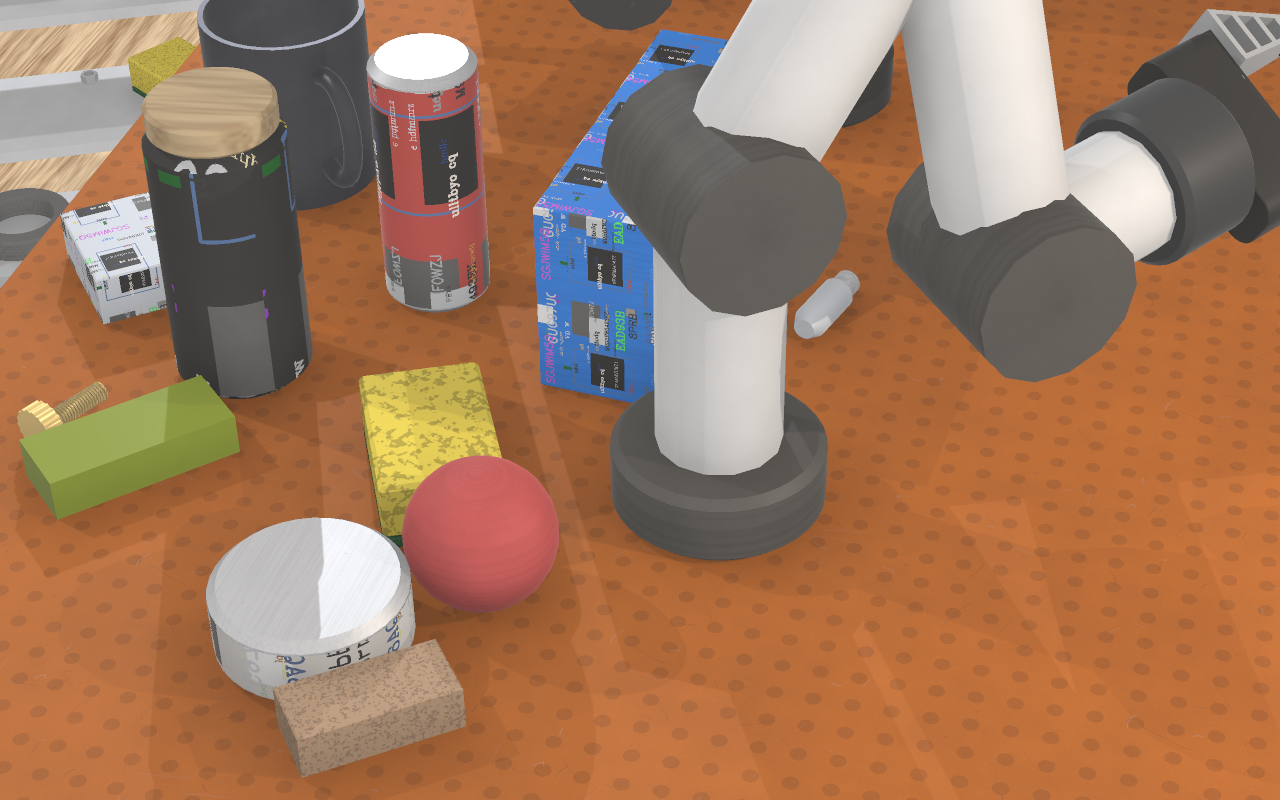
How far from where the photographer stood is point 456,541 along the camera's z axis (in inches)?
38.54

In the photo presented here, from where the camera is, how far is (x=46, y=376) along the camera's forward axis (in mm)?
1160

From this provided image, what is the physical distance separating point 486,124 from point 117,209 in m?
0.225

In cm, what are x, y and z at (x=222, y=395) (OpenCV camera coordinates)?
(-19.9, -0.2, 113.6)

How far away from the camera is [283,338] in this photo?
1128mm

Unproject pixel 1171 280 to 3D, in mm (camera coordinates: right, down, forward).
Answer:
(272, -61, 1216)

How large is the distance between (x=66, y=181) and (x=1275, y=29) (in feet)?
6.173

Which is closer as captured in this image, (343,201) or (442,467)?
(442,467)

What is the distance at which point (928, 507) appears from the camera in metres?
1.074

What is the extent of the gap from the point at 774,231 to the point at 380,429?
220 millimetres

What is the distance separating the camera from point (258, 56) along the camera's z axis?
1.220m

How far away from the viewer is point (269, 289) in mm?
1107

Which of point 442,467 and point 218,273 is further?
point 218,273

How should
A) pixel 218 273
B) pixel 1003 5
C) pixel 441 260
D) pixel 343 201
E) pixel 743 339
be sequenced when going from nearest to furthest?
pixel 1003 5
pixel 743 339
pixel 218 273
pixel 441 260
pixel 343 201

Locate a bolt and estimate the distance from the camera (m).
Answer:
(61, 413), 1.111 m

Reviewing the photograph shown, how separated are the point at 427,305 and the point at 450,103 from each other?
11.5 centimetres

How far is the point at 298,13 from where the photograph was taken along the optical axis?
129.9 centimetres

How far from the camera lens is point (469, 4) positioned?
1.461 meters

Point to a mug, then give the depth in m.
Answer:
(304, 83), 1.232 m
